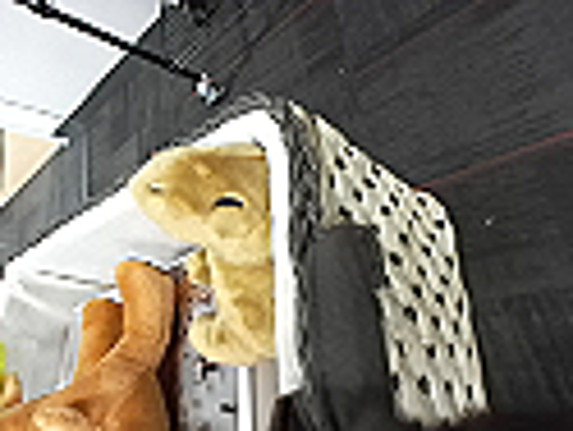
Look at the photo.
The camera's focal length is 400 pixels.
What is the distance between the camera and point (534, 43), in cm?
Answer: The depth is 77.2 centimetres.
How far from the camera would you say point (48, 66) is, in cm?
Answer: The camera is 167.9 centimetres from point (48, 66).
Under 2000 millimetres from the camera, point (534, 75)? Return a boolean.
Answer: True
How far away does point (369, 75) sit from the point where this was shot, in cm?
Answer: Estimated at 99.3 centimetres.
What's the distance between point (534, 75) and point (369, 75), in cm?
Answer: About 34.9 centimetres, straight-line.
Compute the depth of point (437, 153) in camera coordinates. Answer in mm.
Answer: Somewhere near 863 millimetres.
